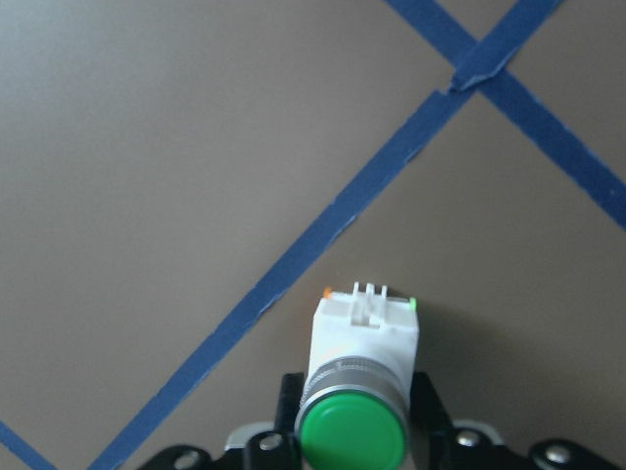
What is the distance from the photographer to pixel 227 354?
176 millimetres

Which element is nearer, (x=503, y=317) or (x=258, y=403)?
(x=503, y=317)

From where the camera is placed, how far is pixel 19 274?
0.601ft

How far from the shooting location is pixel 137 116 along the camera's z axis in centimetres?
16.1

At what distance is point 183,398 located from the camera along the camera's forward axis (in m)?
0.184

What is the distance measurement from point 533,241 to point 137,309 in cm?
14.5

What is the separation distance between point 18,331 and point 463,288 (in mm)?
177

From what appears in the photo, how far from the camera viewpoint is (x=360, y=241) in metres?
0.158

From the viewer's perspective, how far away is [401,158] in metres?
0.149

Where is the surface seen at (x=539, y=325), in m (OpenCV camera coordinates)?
(0.077, 0.031, 0.154)

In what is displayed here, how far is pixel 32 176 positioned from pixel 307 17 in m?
0.117

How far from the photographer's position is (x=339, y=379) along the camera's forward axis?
10.9cm

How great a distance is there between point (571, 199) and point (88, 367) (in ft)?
0.626

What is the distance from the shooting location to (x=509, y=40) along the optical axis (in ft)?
0.447

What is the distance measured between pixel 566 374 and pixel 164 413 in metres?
0.153

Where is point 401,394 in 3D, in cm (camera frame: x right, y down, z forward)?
(2.2, 3.9, 11.3)

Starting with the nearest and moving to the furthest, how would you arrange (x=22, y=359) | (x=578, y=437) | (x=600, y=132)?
(x=600, y=132)
(x=578, y=437)
(x=22, y=359)

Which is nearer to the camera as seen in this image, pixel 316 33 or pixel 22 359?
pixel 316 33

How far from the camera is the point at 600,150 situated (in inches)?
5.47

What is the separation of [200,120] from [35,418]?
14.9 cm

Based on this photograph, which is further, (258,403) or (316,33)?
(258,403)

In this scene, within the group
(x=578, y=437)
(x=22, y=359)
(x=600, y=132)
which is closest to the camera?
(x=600, y=132)

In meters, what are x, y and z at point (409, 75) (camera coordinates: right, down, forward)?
(0.031, -0.050, 0.143)
